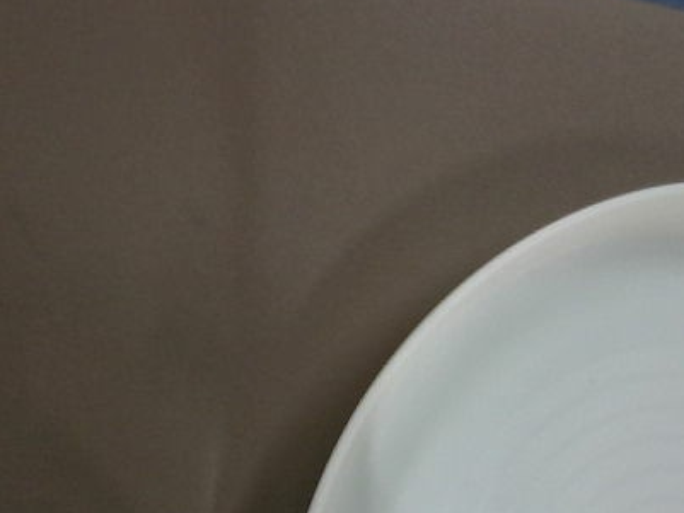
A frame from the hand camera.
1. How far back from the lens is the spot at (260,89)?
6.1 inches
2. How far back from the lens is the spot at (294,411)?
6.2 inches
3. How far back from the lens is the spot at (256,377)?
6.1 inches
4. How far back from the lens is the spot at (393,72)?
6.5 inches
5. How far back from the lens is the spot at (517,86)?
6.8 inches
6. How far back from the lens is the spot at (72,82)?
5.7 inches
